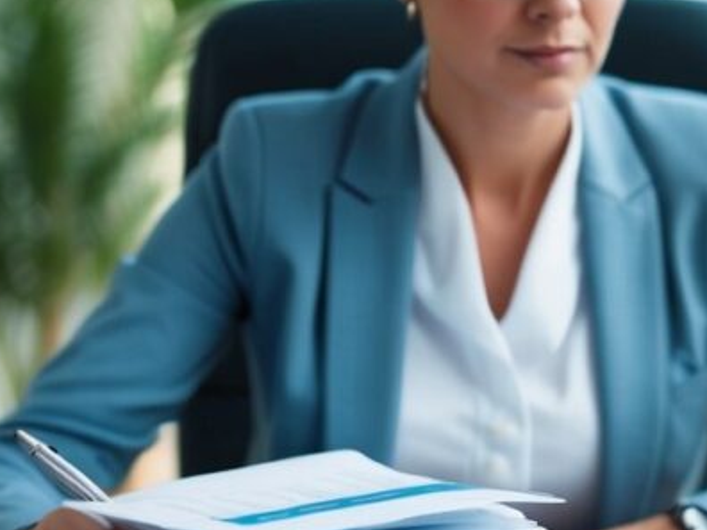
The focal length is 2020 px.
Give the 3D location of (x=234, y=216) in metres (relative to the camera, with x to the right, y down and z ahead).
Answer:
(-0.10, -0.04, 1.67)

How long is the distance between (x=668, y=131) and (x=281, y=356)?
1.32 feet

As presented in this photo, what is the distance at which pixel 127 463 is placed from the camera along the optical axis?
1.61 meters

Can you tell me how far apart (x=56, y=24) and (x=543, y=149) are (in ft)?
8.14

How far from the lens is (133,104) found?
4193mm

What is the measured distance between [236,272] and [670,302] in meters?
0.37

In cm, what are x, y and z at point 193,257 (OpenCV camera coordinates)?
(-13, -1, 165)

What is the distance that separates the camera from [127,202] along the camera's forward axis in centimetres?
423

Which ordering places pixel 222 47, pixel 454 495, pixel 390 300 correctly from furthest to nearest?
pixel 222 47
pixel 390 300
pixel 454 495

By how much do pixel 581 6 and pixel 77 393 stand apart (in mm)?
494

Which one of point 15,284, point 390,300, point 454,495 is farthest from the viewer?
point 15,284

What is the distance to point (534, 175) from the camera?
5.76 ft

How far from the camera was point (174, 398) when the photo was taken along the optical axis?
1.62m

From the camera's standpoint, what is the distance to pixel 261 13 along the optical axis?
1.97 metres

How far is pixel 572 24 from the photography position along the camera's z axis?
1592mm

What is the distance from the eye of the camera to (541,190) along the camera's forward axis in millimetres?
1754

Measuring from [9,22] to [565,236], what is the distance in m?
2.58

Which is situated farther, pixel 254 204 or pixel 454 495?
pixel 254 204

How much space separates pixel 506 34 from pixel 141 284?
352mm

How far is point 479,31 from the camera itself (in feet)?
5.35

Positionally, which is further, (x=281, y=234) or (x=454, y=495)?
(x=281, y=234)

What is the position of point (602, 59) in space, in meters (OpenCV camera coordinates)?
(0.22, -0.18, 1.74)

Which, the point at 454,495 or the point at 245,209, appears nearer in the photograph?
the point at 454,495
